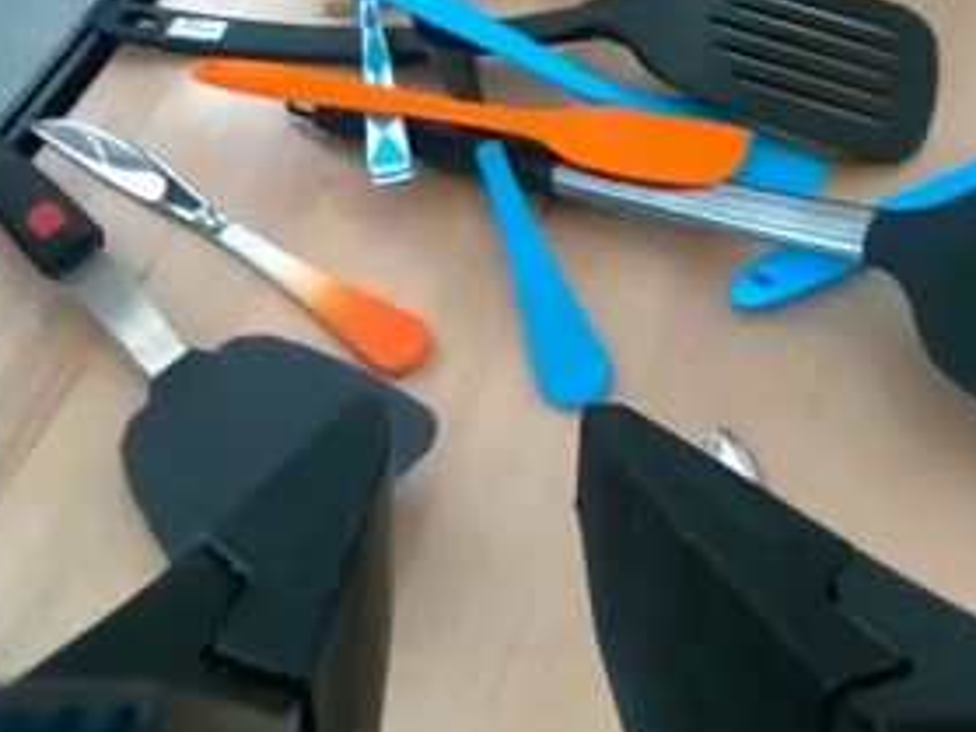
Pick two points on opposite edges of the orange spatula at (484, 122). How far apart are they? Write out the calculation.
Real span ≈ 20.0 cm
Endpoints: (198, 80), (742, 161)
Apparent span = sqrt((742 - 198)^2 + (161 - 80)^2) = 550 px
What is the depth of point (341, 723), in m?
0.071
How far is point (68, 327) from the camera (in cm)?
41.7
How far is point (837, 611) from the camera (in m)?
0.067
